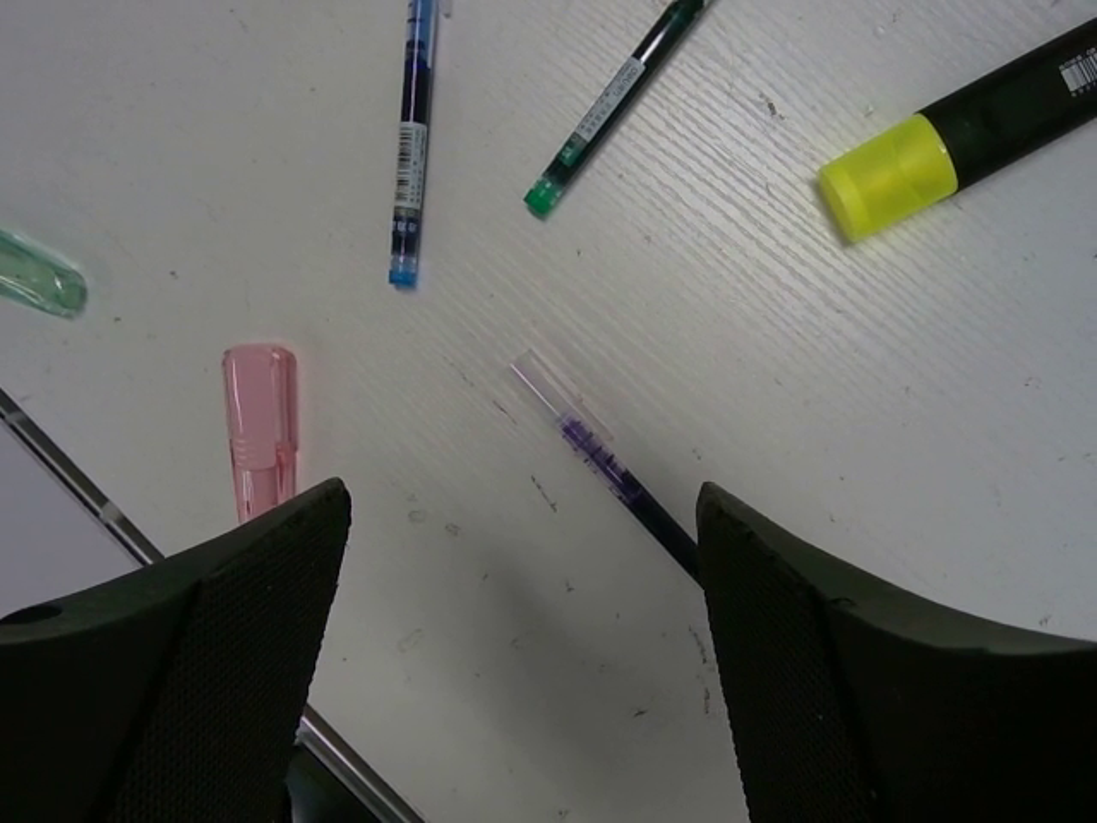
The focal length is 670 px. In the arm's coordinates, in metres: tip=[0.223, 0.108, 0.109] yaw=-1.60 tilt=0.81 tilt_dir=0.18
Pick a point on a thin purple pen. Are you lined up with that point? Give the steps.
Thin purple pen: at (607, 472)
Going straight down, the gripper lands at: (589, 442)
Gap right in the picture: about 0.006 m
Gap up in the picture: about -0.011 m
Picture right, in the arm's axes = (cos(yaw), sin(yaw)) = (cos(-1.60), sin(-1.60)) = (-0.029, -1.000)
Picture up, in the arm's axes = (-sin(yaw), cos(yaw)) = (1.000, -0.029)
Move = gap right * picture right + gap up * picture up = 0.006 * (-0.029, -1.000) + (-0.011) * (1.000, -0.029) = (-0.011, -0.006) m
Target = tip + move = (0.223, 0.108) + (-0.011, -0.006) = (0.212, 0.102) m
Distance to move = sqrt((-0.011)^2 + (-0.006)^2) = 0.013 m
Lined up (within 0.02 m)? 0.013 < 0.02, so yes
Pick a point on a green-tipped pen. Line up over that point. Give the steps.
Green-tipped pen: at (607, 107)
Going straight down, the gripper lands at: (589, 442)
Gap right in the picture: about 0.006 m
Gap up in the picture: about 0.114 m
Picture right, in the arm's axes = (cos(yaw), sin(yaw)) = (cos(-1.60), sin(-1.60)) = (-0.029, -1.000)
Picture up, in the arm's axes = (-sin(yaw), cos(yaw)) = (1.000, -0.029)
Move = gap right * picture right + gap up * picture up = 0.006 * (-0.029, -1.000) + 0.114 * (1.000, -0.029) = (0.114, -0.009) m
Target = tip + move = (0.223, 0.108) + (0.114, -0.009) = (0.337, 0.099) m
Distance to move = sqrt(0.114^2 + (-0.009)^2) = 0.114 m
Already lined up (within 0.02 m)? 0.114 >= 0.02, so no
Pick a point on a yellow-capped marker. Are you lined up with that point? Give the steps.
Yellow-capped marker: at (959, 148)
Going straight down, the gripper lands at: (589, 442)
Gap right in the picture: about 0.111 m
Gap up in the picture: about 0.093 m
Picture right, in the arm's axes = (cos(yaw), sin(yaw)) = (cos(-1.60), sin(-1.60)) = (-0.029, -1.000)
Picture up, in the arm's axes = (-sin(yaw), cos(yaw)) = (1.000, -0.029)
Move = gap right * picture right + gap up * picture up = 0.111 * (-0.029, -1.000) + 0.093 * (1.000, -0.029) = (0.090, -0.114) m
Target = tip + move = (0.223, 0.108) + (0.090, -0.114) = (0.313, -0.006) m
Distance to move = sqrt(0.090^2 + (-0.114)^2) = 0.145 m
Lined up (within 0.02 m)? 0.145 >= 0.02, so no
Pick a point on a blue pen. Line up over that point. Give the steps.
Blue pen: at (412, 138)
Going straight down, the gripper lands at: (589, 442)
Gap right in the picture: about -0.064 m
Gap up in the picture: about 0.108 m
Picture right, in the arm's axes = (cos(yaw), sin(yaw)) = (cos(-1.60), sin(-1.60)) = (-0.029, -1.000)
Picture up, in the arm's axes = (-sin(yaw), cos(yaw)) = (1.000, -0.029)
Move = gap right * picture right + gap up * picture up = -0.064 * (-0.029, -1.000) + 0.108 * (1.000, -0.029) = (0.110, 0.061) m
Target = tip + move = (0.223, 0.108) + (0.110, 0.061) = (0.333, 0.169) m
Distance to move = sqrt(0.110^2 + 0.061^2) = 0.126 m
Already lined up (within 0.02 m)? 0.126 >= 0.02, so no
